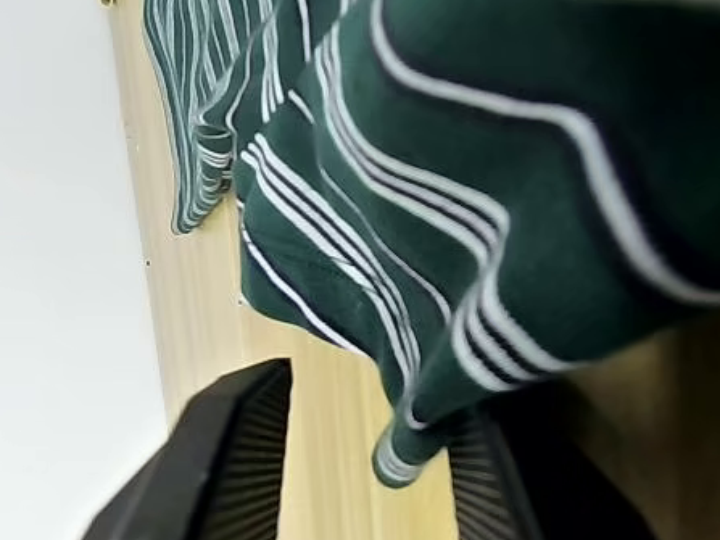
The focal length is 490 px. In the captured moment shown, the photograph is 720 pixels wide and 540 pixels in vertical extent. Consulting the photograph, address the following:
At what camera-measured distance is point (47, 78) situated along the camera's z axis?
23.92 inches

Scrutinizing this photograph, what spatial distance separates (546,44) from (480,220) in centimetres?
2.1

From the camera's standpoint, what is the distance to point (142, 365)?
0.645m

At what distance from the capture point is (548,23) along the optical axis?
5.0cm

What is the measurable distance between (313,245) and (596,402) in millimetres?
67

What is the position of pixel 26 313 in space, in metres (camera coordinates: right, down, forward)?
(-0.401, 0.053, 0.578)

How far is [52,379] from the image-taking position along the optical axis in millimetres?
587

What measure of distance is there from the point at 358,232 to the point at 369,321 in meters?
0.022

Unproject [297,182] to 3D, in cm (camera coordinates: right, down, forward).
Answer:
(-1.4, -2.0, 11.4)

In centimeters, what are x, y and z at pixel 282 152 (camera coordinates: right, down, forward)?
(-1.8, -2.7, 11.7)

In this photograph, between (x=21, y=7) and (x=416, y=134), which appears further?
(x=21, y=7)

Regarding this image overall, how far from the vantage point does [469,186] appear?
63 mm

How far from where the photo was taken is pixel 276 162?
119 mm

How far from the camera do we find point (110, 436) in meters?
0.612

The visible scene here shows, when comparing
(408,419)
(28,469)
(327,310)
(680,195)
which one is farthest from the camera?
(28,469)

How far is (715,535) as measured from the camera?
2.67 inches

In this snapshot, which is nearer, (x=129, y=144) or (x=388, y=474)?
(x=388, y=474)

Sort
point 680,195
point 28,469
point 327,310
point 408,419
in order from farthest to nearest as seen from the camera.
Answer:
point 28,469, point 327,310, point 408,419, point 680,195

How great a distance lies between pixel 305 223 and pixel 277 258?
0.017 meters

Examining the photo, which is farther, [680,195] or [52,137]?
[52,137]

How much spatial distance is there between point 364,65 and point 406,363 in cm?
5.5

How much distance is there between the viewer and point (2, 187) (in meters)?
0.576

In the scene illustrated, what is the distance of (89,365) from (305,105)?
62.4 cm
